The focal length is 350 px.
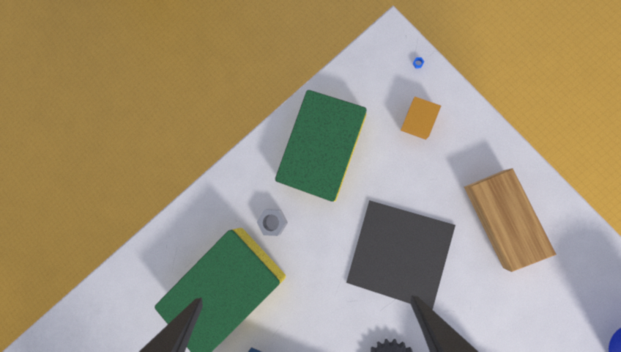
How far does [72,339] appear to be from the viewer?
38.7cm

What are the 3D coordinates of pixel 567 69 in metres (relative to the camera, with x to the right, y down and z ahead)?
(0.835, -0.347, 1.137)

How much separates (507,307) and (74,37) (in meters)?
1.71

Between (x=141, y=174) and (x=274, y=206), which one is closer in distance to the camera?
(x=274, y=206)

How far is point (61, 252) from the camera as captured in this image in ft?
4.42

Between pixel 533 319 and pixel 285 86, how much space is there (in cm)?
109.2

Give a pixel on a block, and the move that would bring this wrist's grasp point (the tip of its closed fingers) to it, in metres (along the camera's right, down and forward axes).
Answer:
(420, 118), offset (0.107, -0.117, 0.157)

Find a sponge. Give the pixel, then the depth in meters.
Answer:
(321, 145), 0.338 meters

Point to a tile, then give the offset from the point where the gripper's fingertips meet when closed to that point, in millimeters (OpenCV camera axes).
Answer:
[400,254], offset (90, 14, 165)

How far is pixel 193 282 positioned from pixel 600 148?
1300 millimetres

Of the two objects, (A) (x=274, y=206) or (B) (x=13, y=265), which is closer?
(A) (x=274, y=206)

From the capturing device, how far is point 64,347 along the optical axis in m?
0.39

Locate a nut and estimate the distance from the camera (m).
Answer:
(264, 226), 0.355 m

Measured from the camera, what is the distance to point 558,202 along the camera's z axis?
327 millimetres

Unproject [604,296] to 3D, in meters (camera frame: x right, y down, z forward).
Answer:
(0.266, 0.109, 0.316)

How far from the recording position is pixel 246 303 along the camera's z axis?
32.8cm

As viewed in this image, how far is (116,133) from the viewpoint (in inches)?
53.23

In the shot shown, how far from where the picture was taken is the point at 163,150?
4.326 ft

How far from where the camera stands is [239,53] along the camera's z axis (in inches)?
51.33

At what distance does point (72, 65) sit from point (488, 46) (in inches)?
61.79
